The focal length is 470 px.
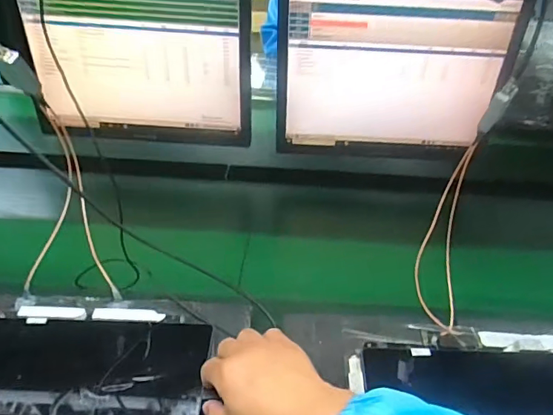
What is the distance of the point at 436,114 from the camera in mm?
794

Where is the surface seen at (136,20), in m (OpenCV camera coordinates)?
(-0.217, -0.291, 0.747)

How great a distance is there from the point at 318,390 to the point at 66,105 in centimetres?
68.9

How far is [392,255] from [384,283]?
45 mm

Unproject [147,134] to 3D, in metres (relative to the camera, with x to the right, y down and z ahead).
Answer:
(-0.234, -0.132, 0.866)

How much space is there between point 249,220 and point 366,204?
23.9cm

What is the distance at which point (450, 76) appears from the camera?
0.755m

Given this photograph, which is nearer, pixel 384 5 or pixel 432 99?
pixel 384 5

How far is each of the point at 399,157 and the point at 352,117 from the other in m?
0.118

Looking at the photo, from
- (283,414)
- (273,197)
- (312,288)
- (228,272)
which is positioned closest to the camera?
(283,414)

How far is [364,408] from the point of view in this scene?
0.327 meters

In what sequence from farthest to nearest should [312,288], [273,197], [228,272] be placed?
[273,197] → [312,288] → [228,272]

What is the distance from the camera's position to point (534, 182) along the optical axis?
1206 millimetres

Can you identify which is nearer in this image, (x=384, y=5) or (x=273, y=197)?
(x=384, y=5)

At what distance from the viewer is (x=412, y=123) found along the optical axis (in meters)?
0.811

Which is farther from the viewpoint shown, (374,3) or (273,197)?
(273,197)

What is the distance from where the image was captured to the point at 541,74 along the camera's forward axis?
1.018 meters

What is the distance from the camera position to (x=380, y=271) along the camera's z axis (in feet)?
2.392

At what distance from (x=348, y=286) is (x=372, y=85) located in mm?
339

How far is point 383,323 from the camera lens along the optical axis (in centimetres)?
53.7

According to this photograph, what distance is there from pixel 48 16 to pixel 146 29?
144 mm

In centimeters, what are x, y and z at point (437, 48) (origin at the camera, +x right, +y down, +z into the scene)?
(24.9, -24.5, 71.6)

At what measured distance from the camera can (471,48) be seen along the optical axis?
0.704 meters
